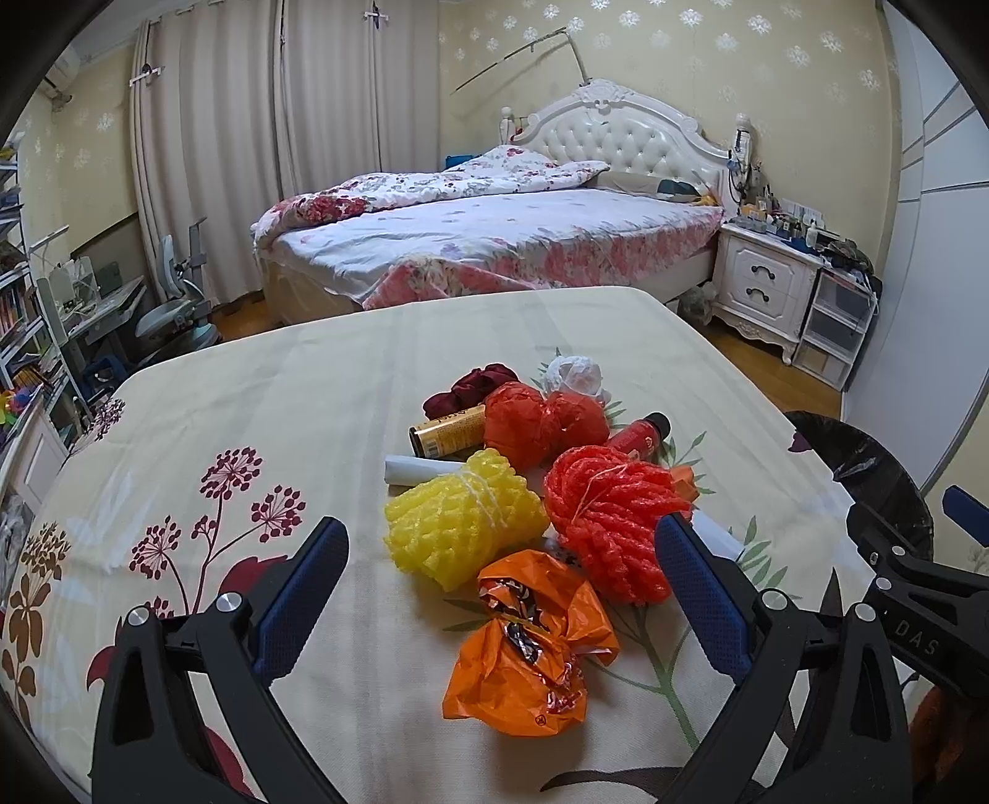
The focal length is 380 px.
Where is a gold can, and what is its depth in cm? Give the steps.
Position in the image: (451, 433)
Edge pixels: (444, 416), (456, 452)
Apparent span = √((456 − 444)² + (452 − 416)²) = 38 px
Actual span ≈ 2.3 cm
Distance from the camera = focal length × actual span ÷ apparent span = 380 × 2.3 ÷ 38 = 23.0 cm
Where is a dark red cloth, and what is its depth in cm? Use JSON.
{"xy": [468, 392], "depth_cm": 25.2}
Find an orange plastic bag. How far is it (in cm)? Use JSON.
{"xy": [517, 676], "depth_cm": 10.0}
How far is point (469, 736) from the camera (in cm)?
11.1
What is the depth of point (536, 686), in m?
0.097
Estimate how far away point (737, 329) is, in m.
1.688
